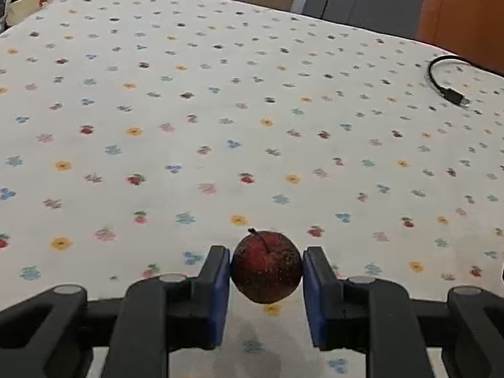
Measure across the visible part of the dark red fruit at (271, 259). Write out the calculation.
Real size ≈ 2.2 cm
Opposite edges: (245, 295), (288, 238)
Size in pixels = sqrt((288 - 245)^2 + (295 - 238)^2) = 71 px
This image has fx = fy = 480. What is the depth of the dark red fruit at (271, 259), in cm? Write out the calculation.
Distance from the camera = focal length * real size / size in pixels = 480 * 2.2 / 71 = 14.9 cm
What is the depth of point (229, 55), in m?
0.361
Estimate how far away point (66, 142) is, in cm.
23.2
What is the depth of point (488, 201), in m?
0.282
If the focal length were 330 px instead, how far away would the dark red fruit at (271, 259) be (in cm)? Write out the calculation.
Distance from the camera = focal length * real size / size in pixels = 330 * 2.2 / 71 = 10.2 cm
